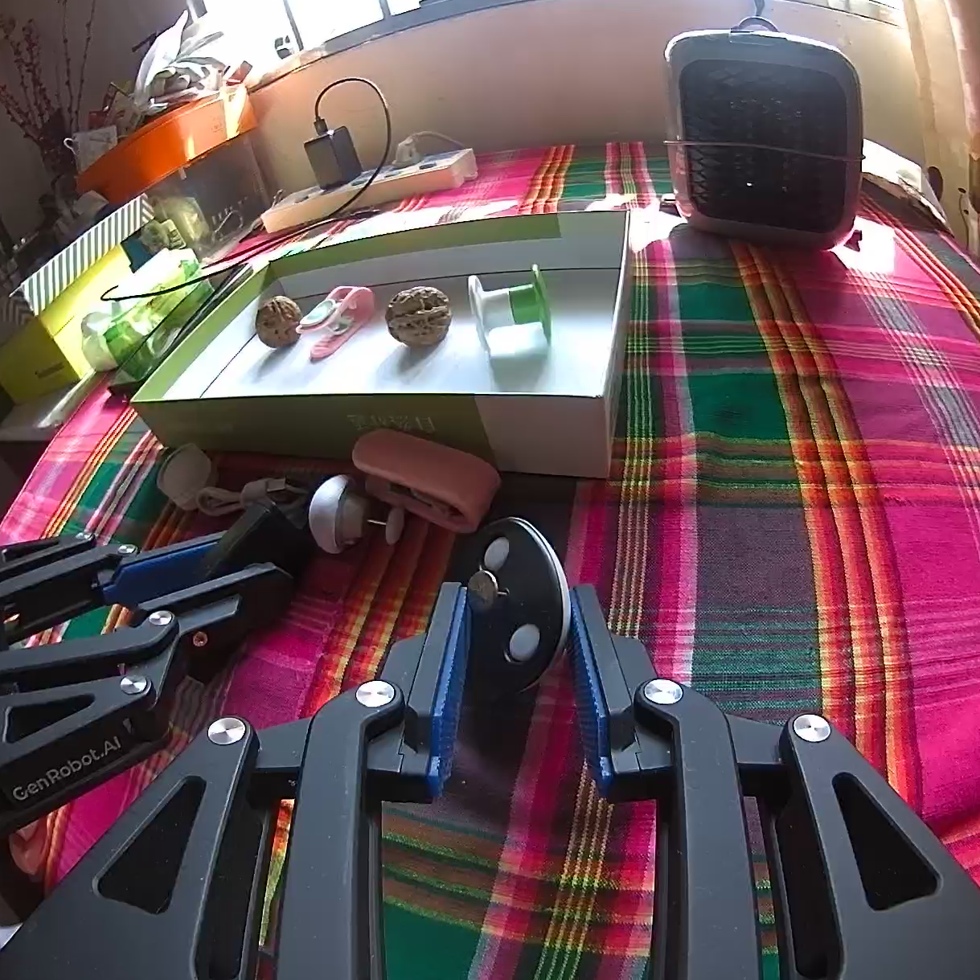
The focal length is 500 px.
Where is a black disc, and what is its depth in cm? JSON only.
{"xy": [517, 600], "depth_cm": 11.7}
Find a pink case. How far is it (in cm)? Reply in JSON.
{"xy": [441, 484], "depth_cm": 14.6}
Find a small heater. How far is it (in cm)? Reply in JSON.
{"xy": [763, 107], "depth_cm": 18.1}
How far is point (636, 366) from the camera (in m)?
0.20
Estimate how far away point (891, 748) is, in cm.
8.4
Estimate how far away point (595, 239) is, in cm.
23.4
